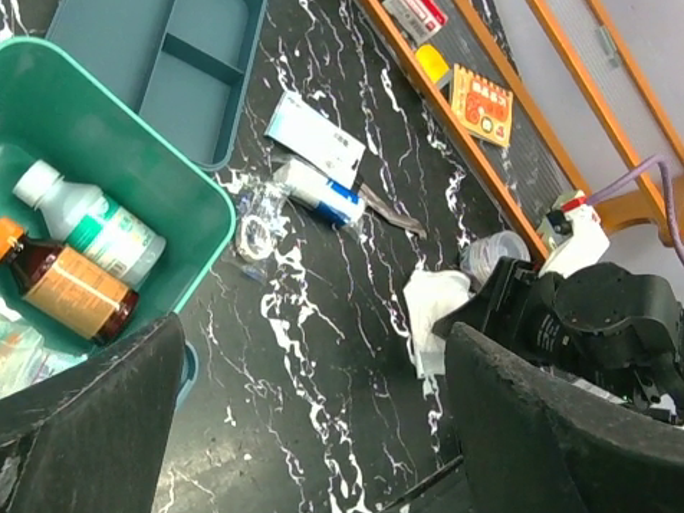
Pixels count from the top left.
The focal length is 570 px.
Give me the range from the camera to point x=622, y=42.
68.2cm.
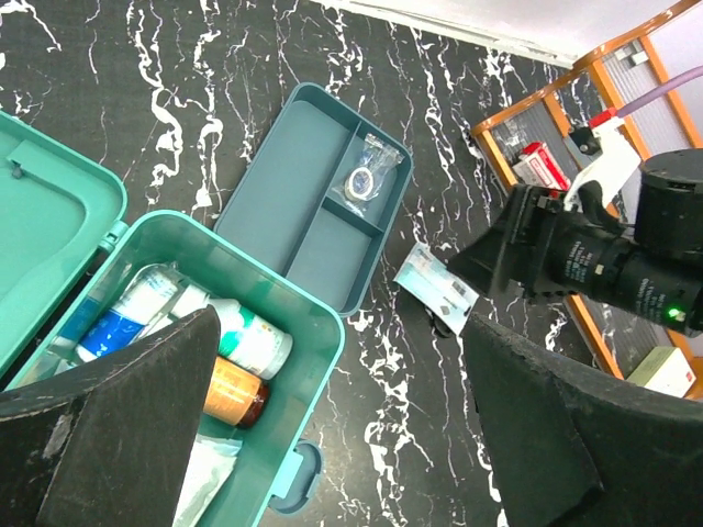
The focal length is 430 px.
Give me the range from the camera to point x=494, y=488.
48.3cm.
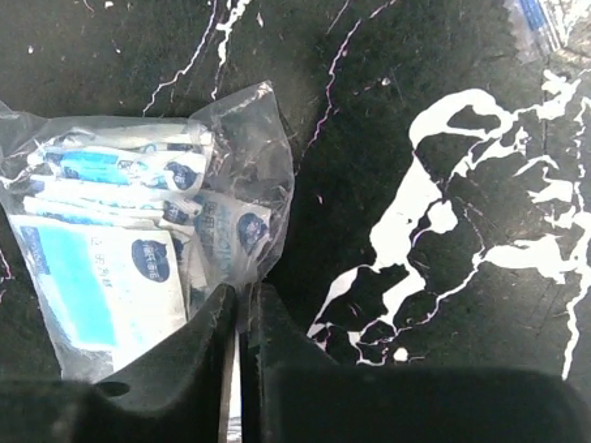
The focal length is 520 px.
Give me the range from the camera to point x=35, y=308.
17.9cm.
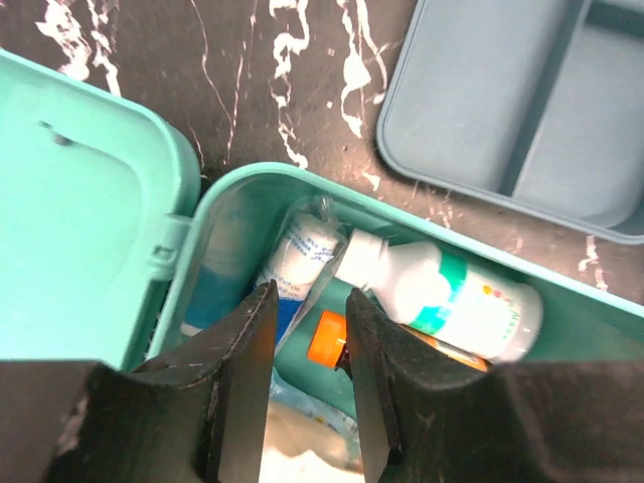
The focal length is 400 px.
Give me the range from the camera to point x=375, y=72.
22.3cm.
